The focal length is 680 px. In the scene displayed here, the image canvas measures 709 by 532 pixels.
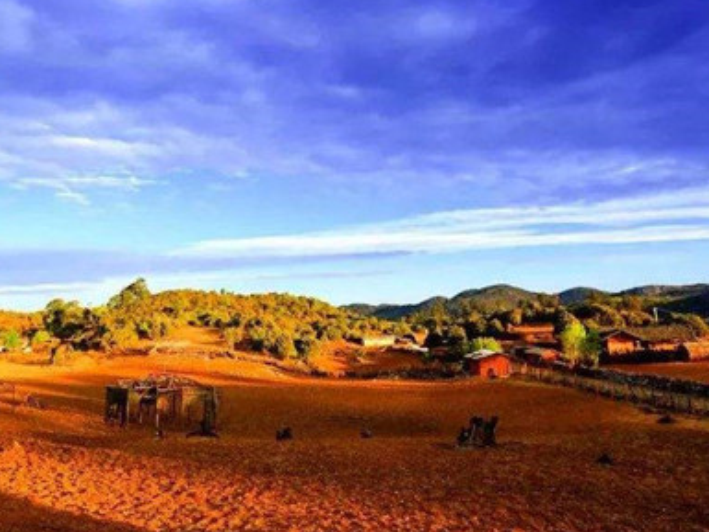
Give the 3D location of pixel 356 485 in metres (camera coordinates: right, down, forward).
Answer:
(0.01, 6.28, 19.42)

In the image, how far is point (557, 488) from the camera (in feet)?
63.1

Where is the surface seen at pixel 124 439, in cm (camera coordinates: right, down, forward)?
(-986, 744, 2810)

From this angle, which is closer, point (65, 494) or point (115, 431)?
point (65, 494)

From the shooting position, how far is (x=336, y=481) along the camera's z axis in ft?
65.3

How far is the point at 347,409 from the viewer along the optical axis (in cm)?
3858

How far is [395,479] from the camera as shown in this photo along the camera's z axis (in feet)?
66.5

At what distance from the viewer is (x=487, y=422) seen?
2676cm

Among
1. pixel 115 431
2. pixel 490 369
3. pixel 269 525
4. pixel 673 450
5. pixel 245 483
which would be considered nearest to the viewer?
pixel 269 525

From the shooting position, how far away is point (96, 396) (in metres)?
40.4

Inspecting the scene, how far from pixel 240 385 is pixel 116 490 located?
96.1 ft

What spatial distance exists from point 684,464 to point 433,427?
12666mm

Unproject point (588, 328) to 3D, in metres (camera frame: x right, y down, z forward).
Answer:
(26.23, 7.22, 80.29)

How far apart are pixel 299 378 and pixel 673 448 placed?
116 feet

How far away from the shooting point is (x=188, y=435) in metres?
29.7

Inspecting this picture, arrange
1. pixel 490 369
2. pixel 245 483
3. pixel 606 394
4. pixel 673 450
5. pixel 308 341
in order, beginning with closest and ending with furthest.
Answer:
pixel 245 483, pixel 673 450, pixel 606 394, pixel 490 369, pixel 308 341

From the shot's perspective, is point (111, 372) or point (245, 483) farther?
point (111, 372)

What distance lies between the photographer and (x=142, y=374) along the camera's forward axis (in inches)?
1913

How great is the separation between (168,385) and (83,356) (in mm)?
25394

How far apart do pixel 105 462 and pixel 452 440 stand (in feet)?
47.3

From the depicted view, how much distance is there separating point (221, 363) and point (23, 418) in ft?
87.7

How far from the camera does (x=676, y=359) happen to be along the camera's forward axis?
6524 cm

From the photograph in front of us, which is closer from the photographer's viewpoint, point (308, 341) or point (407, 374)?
point (407, 374)
